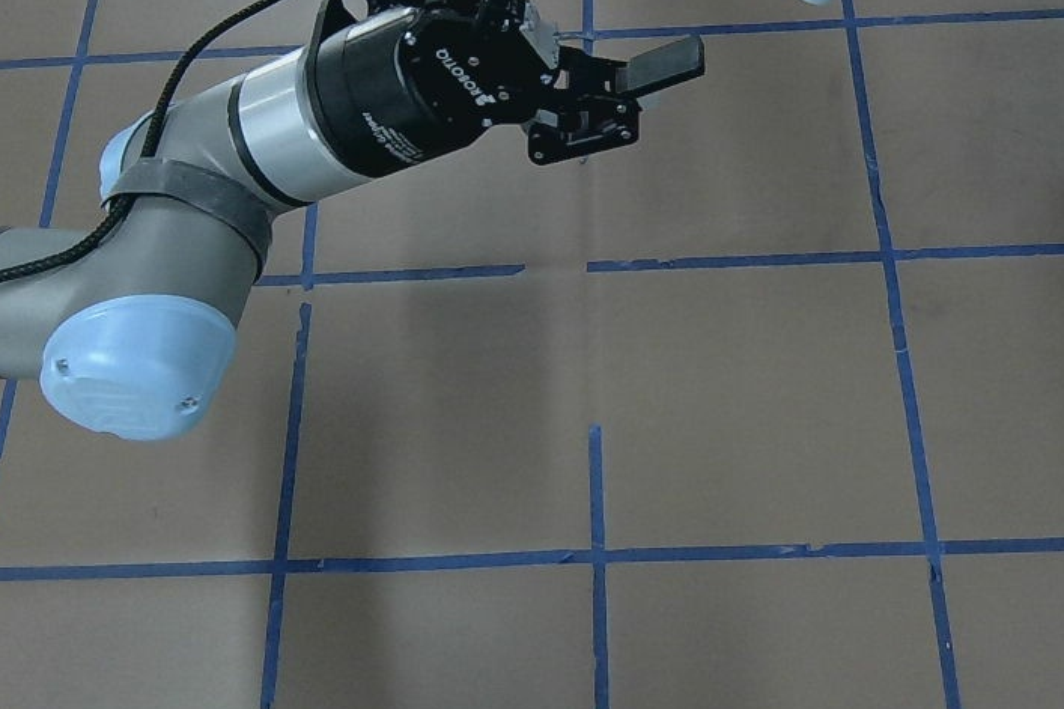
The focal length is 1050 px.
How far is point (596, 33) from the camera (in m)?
0.99
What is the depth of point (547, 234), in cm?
90.1
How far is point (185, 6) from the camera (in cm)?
102.9
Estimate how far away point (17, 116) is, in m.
0.99
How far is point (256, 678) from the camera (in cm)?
76.1
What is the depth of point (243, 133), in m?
0.52
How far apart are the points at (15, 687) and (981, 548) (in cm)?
71.6
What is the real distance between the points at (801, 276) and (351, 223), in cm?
38.6
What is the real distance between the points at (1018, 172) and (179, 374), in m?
0.72
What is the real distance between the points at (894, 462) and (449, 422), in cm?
34.6
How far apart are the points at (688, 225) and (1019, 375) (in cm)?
28.9
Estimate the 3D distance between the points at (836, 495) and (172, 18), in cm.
75.2
